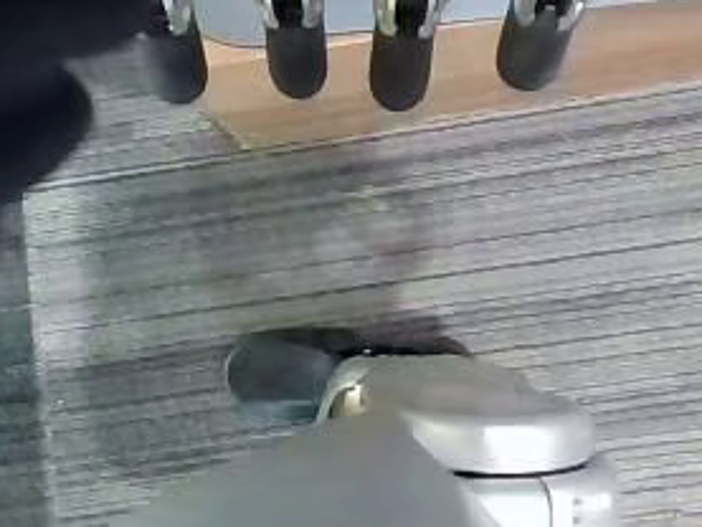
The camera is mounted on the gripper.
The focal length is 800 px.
How much distance separates the camera from the point at <632, 523>?
The point at <632, 523> sits about 60.4cm away.
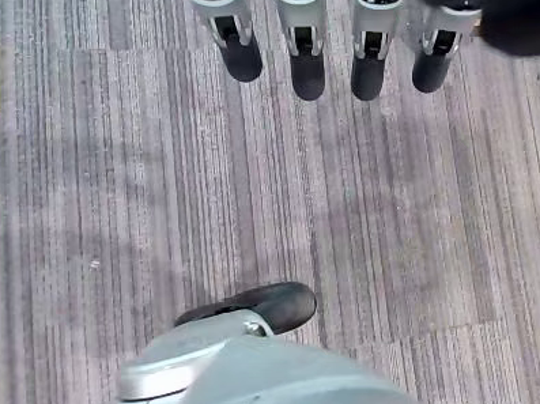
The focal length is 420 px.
How much distance separates the camera from the point at <295, 255>?
The point at <295, 255> sits about 61.1cm away.
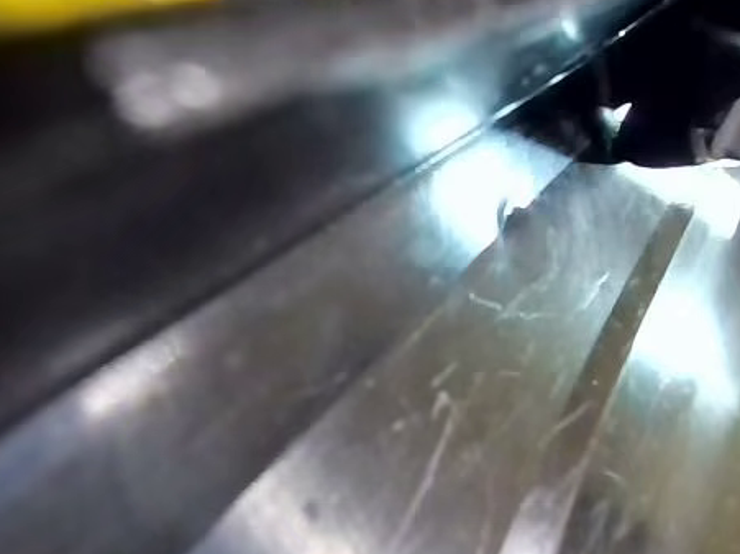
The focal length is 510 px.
How much distance separates the camera from the point at <274, 186>?
The point at <274, 186> sits about 6.2cm away.
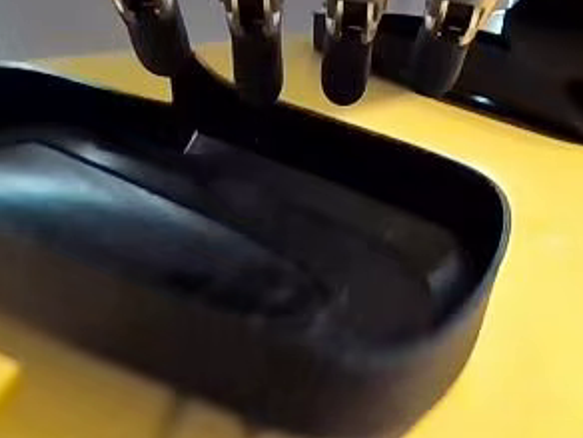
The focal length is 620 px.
How much distance separates the camera from the point at <208, 221>?
The point at <208, 221> sits about 26.0cm away.
